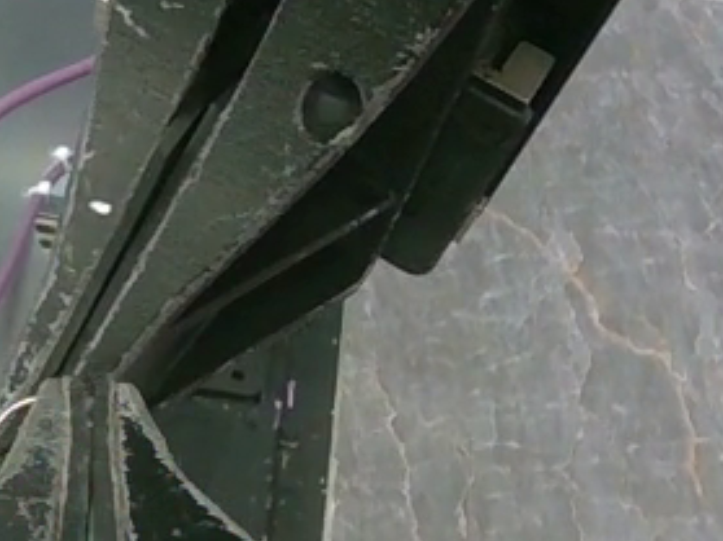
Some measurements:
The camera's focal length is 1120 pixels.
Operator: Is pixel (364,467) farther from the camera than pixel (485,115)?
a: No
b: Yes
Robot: b: Yes
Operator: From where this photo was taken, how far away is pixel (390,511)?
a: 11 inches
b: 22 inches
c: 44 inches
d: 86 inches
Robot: b: 22 inches
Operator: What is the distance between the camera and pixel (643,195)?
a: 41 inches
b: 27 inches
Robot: b: 27 inches
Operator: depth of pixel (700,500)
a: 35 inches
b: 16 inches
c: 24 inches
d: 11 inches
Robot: c: 24 inches
